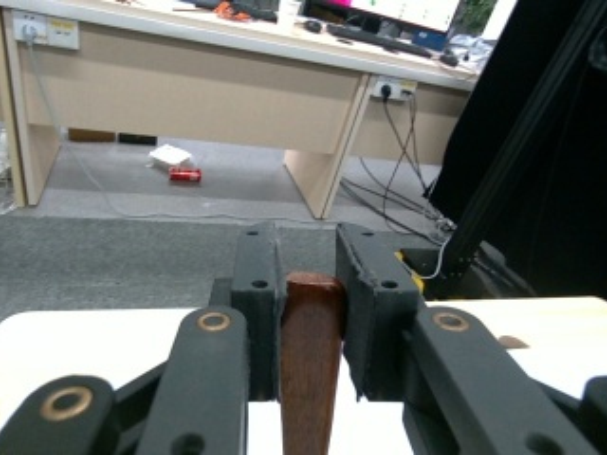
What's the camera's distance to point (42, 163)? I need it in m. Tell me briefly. Point (42, 163) sits about 1.55 meters away.
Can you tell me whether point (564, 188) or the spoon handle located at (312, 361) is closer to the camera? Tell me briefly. The spoon handle located at (312, 361), I think.
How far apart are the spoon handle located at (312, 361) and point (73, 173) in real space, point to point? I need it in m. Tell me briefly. About 1.95 meters apart.
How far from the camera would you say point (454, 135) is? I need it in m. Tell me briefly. 1.70 meters, roughly.
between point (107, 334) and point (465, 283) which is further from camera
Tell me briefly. Point (465, 283) lies farther out.
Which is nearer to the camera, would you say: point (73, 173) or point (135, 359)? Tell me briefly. Point (135, 359) is in front.
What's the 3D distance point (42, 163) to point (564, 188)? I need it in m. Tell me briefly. Best guess: 1.90 meters.
